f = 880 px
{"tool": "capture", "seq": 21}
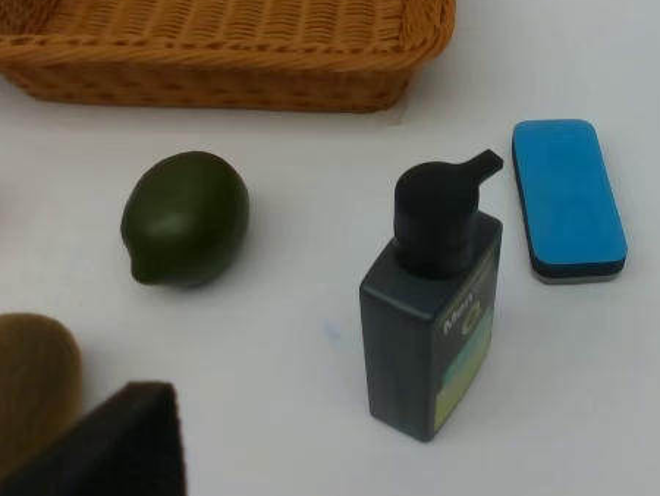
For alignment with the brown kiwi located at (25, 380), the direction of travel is left.
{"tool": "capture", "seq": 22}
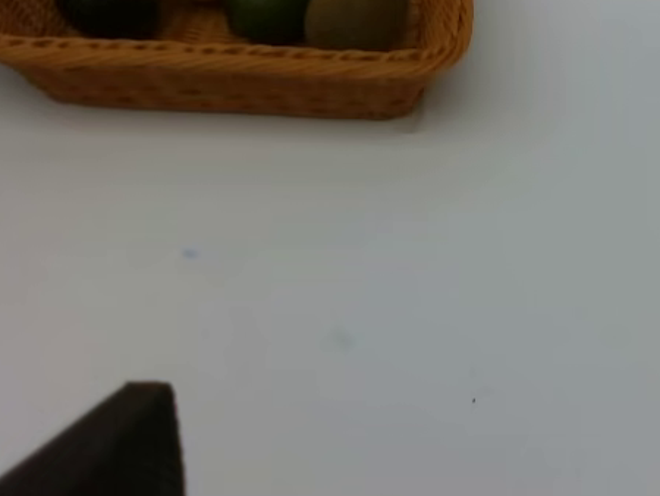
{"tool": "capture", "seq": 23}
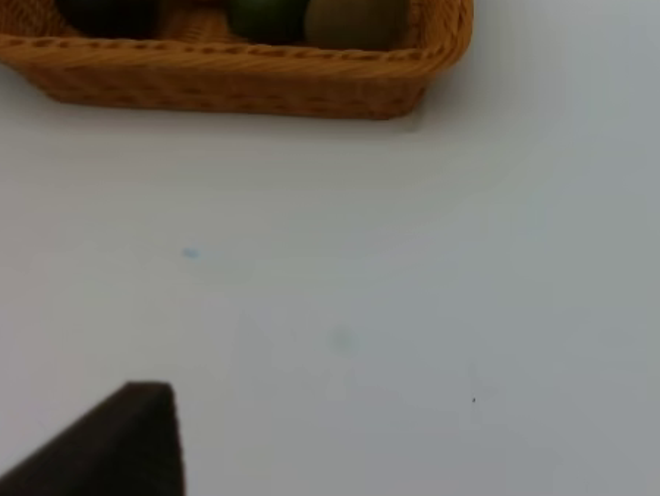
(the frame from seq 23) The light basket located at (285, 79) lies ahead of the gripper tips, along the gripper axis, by 15.5 in.
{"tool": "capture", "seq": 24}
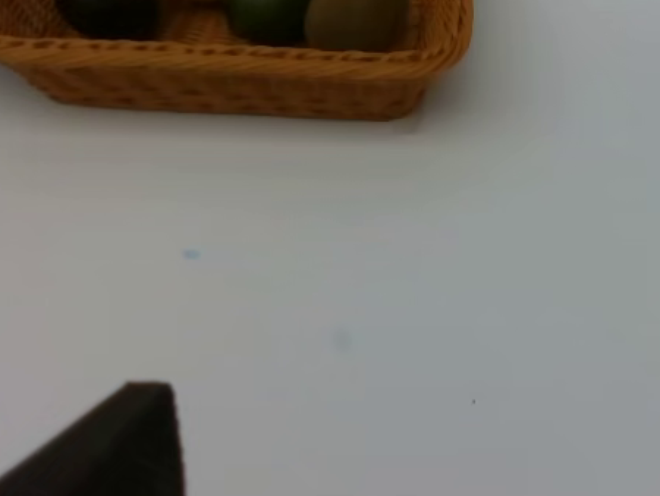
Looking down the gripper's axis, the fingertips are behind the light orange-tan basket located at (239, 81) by 15.6 in.
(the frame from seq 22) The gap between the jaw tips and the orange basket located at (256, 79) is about 16.4 in.
